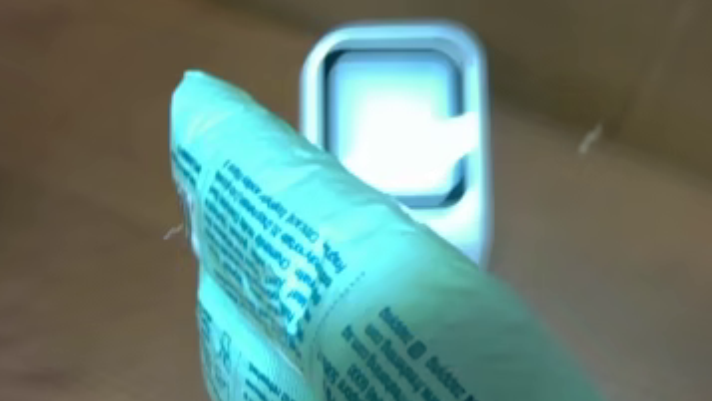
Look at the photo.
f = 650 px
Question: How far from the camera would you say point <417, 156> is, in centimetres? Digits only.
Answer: 31.7

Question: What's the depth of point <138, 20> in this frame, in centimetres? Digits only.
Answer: 46.7

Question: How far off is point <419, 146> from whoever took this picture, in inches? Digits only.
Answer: 12.5

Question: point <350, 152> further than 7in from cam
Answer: yes

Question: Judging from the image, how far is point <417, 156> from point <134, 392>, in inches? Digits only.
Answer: 7.6

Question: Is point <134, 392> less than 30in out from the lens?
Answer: yes

